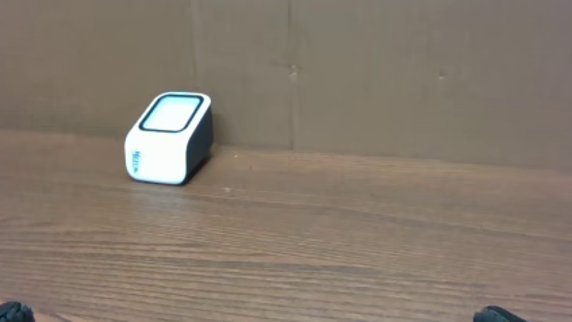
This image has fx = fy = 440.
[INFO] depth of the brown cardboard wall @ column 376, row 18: 55 centimeters
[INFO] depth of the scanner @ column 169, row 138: 54 centimeters
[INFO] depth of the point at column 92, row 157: 65 centimeters
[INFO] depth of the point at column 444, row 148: 60 centimeters
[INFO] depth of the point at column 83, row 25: 67 centimeters
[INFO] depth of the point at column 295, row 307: 36 centimeters
